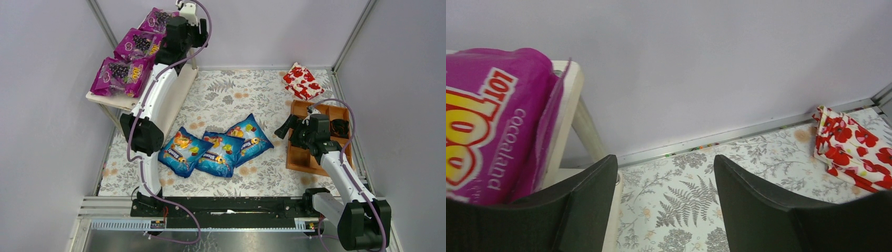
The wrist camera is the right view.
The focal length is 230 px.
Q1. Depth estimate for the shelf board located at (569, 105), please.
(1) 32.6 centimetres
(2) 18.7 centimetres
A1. (2)

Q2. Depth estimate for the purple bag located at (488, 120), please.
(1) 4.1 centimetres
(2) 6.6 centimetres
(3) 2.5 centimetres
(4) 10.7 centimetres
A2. (4)

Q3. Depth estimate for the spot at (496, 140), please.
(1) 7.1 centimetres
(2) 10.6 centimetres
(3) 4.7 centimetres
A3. (2)

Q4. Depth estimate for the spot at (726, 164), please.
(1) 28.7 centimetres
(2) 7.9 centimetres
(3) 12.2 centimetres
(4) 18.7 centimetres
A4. (3)

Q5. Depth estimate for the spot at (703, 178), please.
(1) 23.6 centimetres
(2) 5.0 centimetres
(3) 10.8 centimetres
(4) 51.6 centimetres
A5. (4)

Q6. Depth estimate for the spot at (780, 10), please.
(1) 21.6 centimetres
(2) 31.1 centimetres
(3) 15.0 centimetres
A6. (2)

